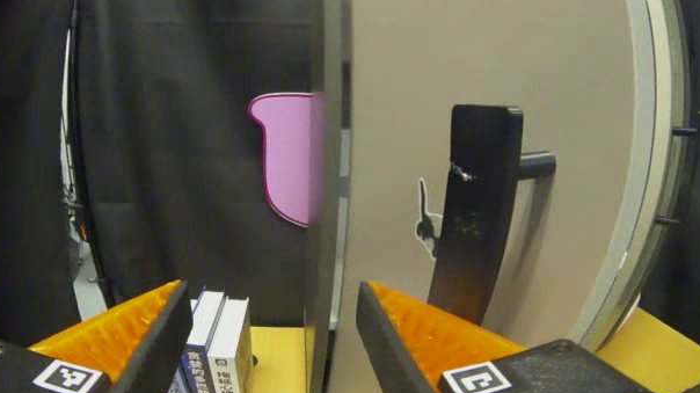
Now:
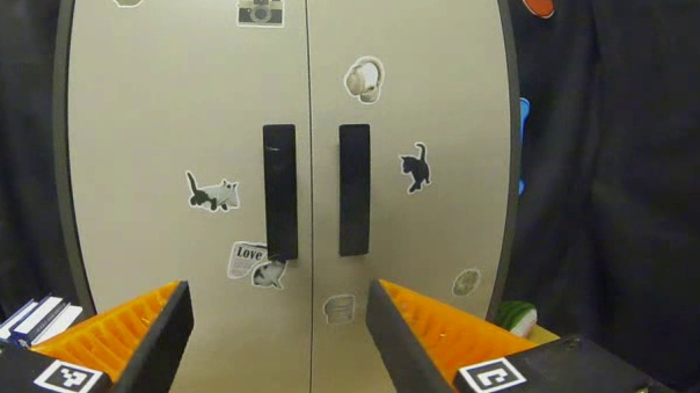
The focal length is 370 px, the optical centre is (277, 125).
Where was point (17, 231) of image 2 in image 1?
[147, 213]
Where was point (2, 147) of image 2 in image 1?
[135, 119]
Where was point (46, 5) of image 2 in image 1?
out of view
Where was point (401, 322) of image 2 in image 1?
on the gripper
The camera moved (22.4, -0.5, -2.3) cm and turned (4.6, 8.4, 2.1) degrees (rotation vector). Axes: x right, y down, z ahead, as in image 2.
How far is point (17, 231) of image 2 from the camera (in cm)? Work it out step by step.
Match in image 1: (147, 213)
Lens distortion: too large to triangulate
Estimated depth ≈ 62.7 cm
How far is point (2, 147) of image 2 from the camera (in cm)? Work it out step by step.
Match in image 1: (135, 119)
Lens distortion: too large to triangulate
Estimated depth ≈ 62.3 cm
